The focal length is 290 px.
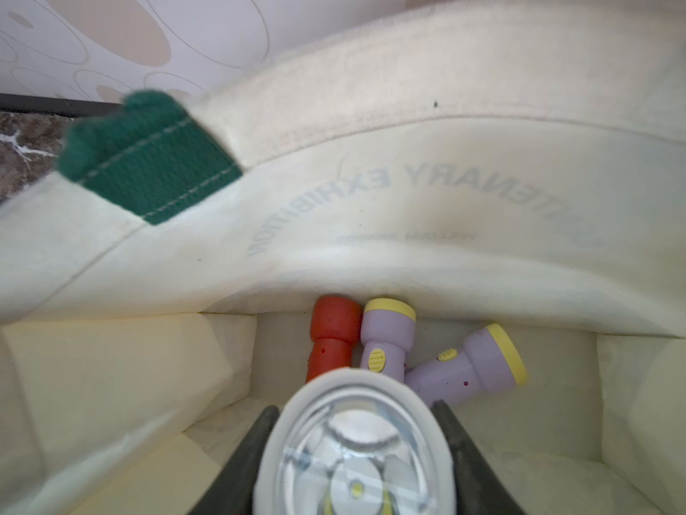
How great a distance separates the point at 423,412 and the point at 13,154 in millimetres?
618

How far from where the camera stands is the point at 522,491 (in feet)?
0.639

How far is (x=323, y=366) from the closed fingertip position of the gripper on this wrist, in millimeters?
137

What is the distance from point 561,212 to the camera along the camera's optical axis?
12.0cm

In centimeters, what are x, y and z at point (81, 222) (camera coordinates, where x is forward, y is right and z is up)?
(9.4, -8.2, 1.0)

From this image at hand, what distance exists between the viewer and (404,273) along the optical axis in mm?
204

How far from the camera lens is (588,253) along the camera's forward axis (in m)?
0.135

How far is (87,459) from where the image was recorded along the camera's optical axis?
113 millimetres

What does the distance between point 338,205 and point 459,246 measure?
0.078 meters

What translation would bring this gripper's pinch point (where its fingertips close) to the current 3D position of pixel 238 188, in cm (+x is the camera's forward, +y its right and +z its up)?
(1.6, -4.4, 7.5)

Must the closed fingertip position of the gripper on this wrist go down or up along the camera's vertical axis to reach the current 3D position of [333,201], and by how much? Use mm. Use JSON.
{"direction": "up", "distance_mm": 75}

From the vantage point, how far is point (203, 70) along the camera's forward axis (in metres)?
0.317

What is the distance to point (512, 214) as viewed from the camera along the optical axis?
131 millimetres

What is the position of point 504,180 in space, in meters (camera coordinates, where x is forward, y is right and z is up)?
(0.115, 0.066, 0.029)

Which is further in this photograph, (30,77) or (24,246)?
(30,77)

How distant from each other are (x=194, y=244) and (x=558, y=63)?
5.56 inches

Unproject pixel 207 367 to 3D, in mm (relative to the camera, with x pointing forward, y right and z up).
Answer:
(195, -89, -68)

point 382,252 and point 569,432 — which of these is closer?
point 382,252

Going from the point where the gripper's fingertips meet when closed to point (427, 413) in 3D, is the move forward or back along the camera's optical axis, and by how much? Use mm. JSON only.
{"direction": "back", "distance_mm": 24}

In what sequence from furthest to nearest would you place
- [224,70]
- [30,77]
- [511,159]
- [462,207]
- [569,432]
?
1. [30,77]
2. [224,70]
3. [569,432]
4. [462,207]
5. [511,159]

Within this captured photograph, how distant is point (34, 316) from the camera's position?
0.109m

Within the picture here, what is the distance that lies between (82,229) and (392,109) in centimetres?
10.7

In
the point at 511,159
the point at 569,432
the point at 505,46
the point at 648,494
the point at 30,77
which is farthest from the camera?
the point at 30,77

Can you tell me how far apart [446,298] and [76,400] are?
215 mm

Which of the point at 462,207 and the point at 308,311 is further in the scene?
the point at 308,311

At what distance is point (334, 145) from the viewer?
10.5cm
